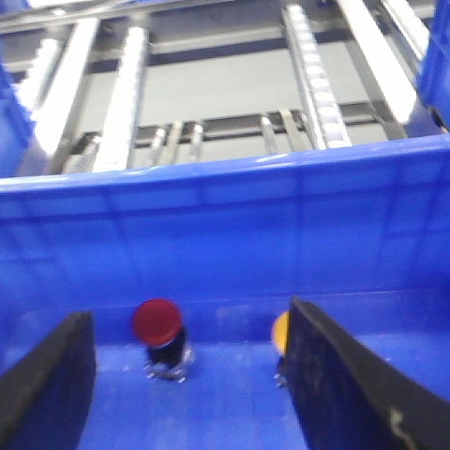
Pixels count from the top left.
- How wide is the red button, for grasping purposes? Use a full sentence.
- From the image, the width of the red button is estimated at 36 mm.
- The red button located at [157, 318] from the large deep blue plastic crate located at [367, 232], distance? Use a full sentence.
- The real-world distance between the red button located at [157, 318] and the large deep blue plastic crate located at [367, 232] is approximately 173 mm.
